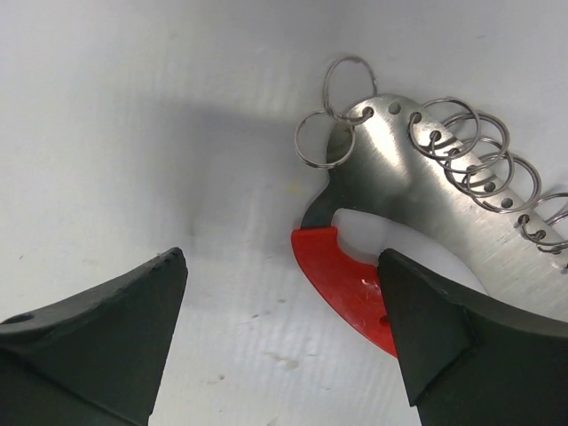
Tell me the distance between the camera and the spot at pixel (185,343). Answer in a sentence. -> The camera is 7.2 inches from the spot at pixel (185,343).
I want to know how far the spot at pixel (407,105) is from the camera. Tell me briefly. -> Maybe 5.0 inches.
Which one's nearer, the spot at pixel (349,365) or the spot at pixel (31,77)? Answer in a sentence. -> That would be the spot at pixel (31,77).
